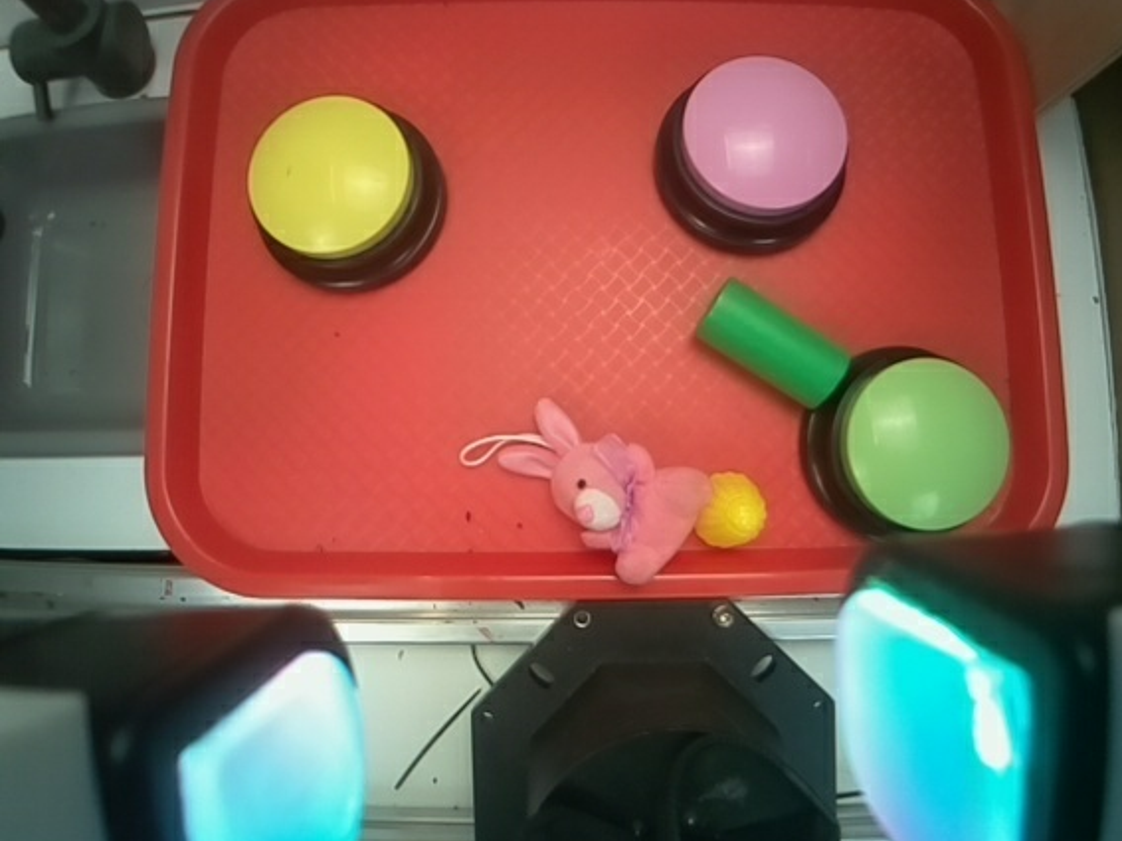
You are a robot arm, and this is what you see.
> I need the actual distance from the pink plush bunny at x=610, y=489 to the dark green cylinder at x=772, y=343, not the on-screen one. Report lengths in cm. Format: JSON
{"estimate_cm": 8.9}
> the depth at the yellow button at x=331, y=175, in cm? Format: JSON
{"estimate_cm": 27.0}
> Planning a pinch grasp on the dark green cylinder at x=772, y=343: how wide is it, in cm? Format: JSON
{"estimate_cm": 2.8}
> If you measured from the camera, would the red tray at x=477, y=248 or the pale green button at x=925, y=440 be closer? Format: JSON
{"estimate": "pale green button"}
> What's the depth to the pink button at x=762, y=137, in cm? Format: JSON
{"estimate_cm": 27.2}
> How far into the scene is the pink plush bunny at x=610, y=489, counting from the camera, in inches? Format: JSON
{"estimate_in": 10.6}
